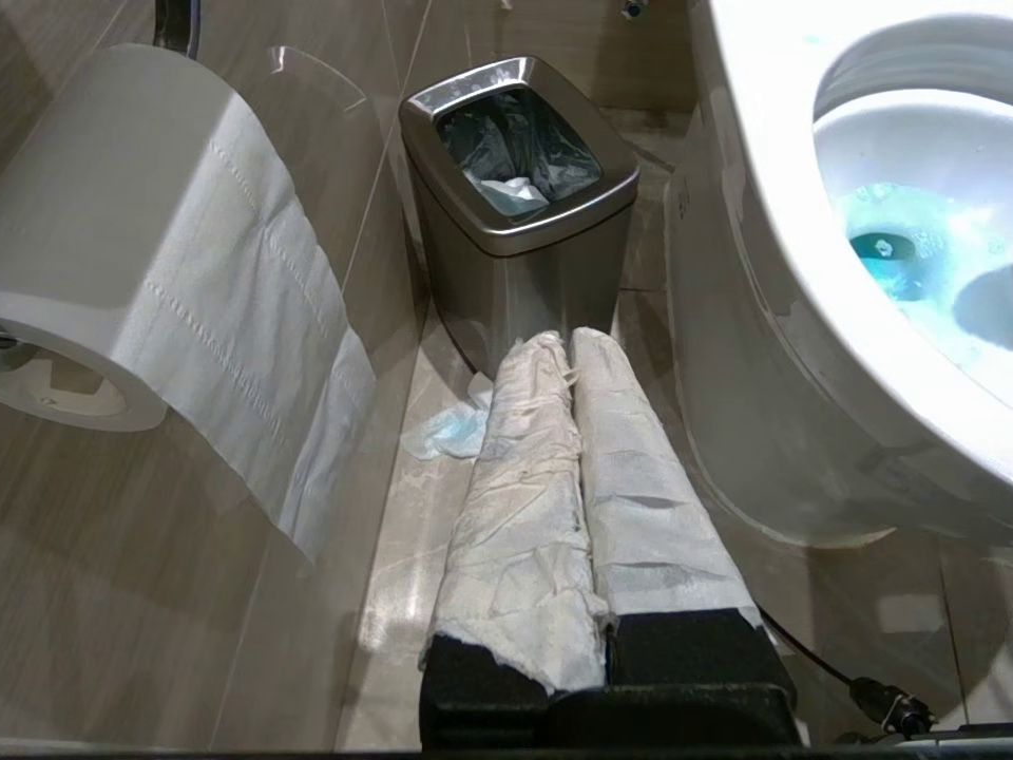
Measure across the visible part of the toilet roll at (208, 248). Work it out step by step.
Physical span ≈ 11.1 cm
Opposite edges: (117, 430), (266, 133)
Span in pixels = √((266 − 117)² + (430 − 133)²) = 332 px
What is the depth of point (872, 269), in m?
0.664
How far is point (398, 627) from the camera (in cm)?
71.7
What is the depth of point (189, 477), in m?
0.379
